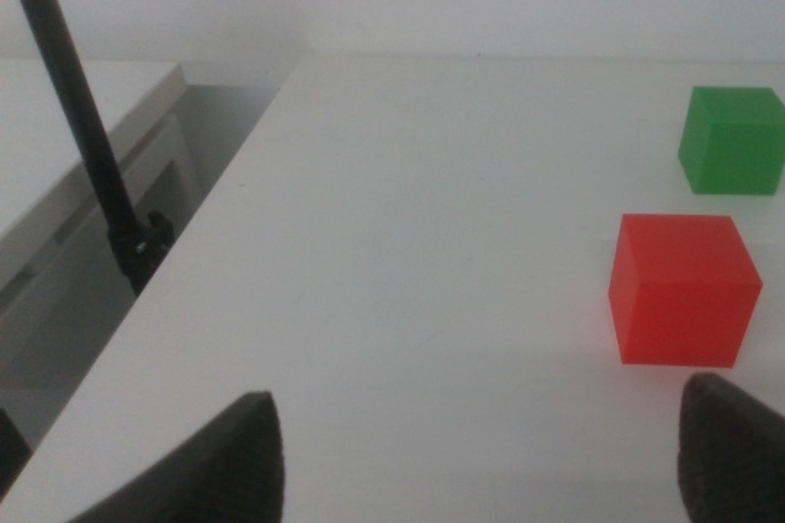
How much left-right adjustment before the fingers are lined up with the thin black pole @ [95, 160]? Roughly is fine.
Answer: It comes to 247 millimeters to the left.
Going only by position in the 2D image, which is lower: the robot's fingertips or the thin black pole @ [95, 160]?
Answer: In the 2D image, the robot's fingertips appear lower than the thin black pole @ [95, 160].
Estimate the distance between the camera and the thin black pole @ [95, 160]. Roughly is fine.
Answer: Maybe 435 millimeters.
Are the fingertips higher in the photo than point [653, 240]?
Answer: No.
